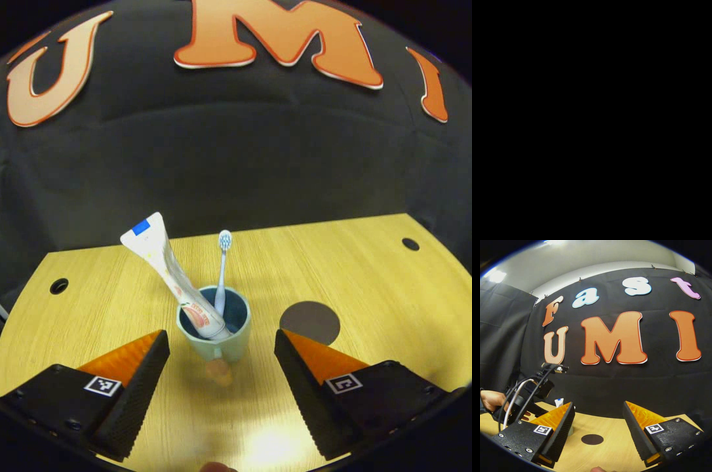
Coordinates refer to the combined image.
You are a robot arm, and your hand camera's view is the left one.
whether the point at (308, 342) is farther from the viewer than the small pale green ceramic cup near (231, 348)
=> Nope.
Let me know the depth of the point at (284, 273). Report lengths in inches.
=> 16.4
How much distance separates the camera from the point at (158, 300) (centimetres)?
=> 36.2
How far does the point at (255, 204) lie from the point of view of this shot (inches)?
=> 18.1
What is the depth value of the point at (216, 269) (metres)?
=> 0.431
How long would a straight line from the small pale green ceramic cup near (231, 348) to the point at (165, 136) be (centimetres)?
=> 37.6
